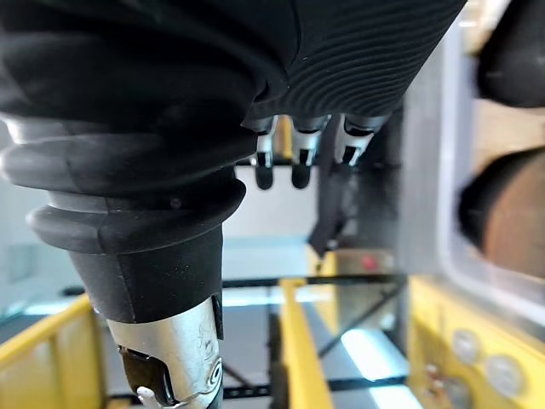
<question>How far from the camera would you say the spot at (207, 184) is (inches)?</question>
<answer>Around 2.4 inches.</answer>
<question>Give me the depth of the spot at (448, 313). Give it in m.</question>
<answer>Around 0.772 metres.</answer>
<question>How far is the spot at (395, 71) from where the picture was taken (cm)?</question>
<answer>Around 7.9 centimetres.</answer>
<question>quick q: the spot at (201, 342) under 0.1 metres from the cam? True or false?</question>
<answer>True.</answer>
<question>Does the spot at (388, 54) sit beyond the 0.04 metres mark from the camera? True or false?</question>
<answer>True.</answer>
